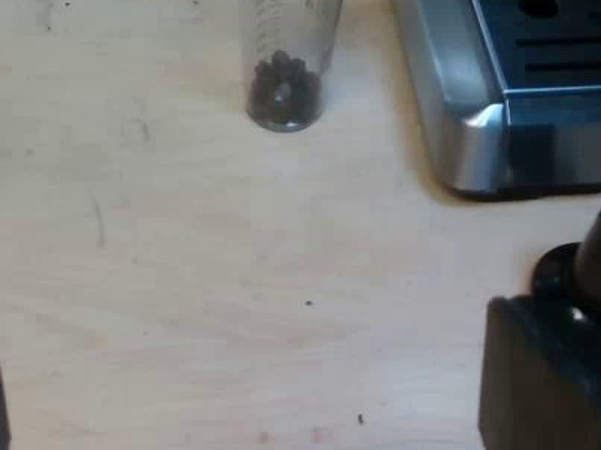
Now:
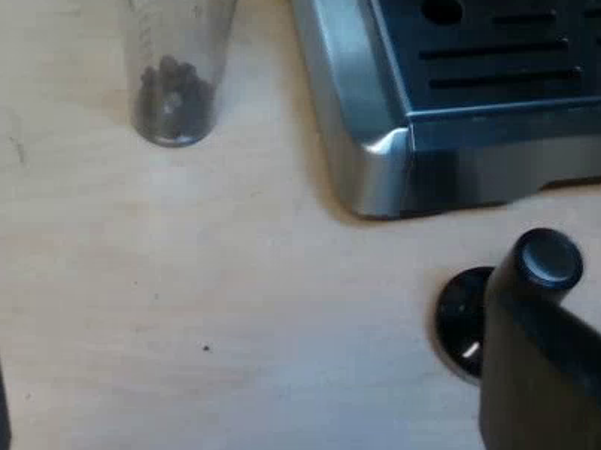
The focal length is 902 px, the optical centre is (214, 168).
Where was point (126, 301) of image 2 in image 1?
[235, 260]
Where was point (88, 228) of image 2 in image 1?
[203, 197]
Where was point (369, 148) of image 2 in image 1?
[467, 122]
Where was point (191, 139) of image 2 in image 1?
[299, 125]
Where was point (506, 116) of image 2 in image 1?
[599, 96]
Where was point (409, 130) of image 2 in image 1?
[505, 105]
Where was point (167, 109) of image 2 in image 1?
[278, 97]
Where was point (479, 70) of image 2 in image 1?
[574, 56]
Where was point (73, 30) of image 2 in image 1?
[195, 33]
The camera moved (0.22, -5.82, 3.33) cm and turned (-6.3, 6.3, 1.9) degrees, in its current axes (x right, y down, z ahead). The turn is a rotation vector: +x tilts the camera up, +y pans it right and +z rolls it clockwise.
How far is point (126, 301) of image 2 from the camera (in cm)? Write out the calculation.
Same point in image 1: (235, 260)
Lens distortion: small
Without the rotation = (235, 260) rotated by (6.3, -6.3, -1.9) degrees = (137, 161)
Parallax in y = 161 - 301 = -140 px
Pixels from centre = 161 - 168 = -7 px
Depth = (focal length × move down - pixels from centre × move ahead) / parallax = (902 × (-5.82) - (-7) × 3.33) / (-140) = (-5249.64 - (-23.31)) / (-140) = -5226.33 / (-140) = 37.3 cm
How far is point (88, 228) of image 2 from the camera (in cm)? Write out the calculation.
Same point in image 1: (203, 197)
Lens distortion: small
Without the rotation = (203, 197) rotated by (6.3, -6.3, -1.9) degrees = (102, 99)
Parallax in y = 99 - 228 = -129 px
Pixels from centre = 99 - 168 = -69 px
Depth = (focal length × move down - pixels from centre × move ahead) / parallax = (902 × (-5.82) - (-69) × 3.33) / (-129) = (-5249.64 - (-229.77)) / (-129) = -5019.87 / (-129) = 38.9 cm
